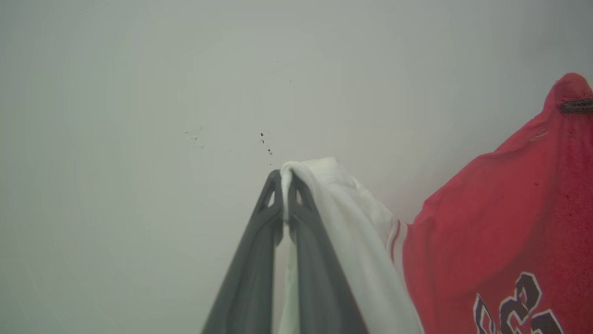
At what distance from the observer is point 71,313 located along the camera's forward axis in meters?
0.286

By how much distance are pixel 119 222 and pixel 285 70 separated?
0.325 metres

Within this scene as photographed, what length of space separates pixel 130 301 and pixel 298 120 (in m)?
0.359

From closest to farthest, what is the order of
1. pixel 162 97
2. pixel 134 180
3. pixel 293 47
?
pixel 134 180, pixel 162 97, pixel 293 47

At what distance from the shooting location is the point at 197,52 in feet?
1.136

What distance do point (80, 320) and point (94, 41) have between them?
0.405 metres

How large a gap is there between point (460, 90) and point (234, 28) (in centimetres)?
40.8

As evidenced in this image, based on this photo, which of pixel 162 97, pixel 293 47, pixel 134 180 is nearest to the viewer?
pixel 134 180

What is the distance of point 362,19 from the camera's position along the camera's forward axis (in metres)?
0.377

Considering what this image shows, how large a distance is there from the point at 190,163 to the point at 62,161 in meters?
0.176

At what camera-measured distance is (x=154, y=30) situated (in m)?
0.338

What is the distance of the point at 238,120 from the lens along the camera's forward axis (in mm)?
359

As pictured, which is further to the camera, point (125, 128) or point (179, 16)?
point (179, 16)

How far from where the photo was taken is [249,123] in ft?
1.194

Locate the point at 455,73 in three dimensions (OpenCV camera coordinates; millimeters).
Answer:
(286, -155, 402)

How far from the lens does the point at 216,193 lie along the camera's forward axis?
0.320 metres

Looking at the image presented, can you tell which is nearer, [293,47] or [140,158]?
[140,158]

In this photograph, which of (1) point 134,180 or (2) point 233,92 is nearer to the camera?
(1) point 134,180

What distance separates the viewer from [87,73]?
32.6cm

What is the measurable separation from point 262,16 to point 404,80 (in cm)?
25.9

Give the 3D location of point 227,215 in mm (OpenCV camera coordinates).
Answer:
(-100, 80, 326)

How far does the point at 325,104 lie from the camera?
37.8 centimetres

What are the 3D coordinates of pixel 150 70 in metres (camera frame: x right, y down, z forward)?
(-0.223, -0.136, 0.338)
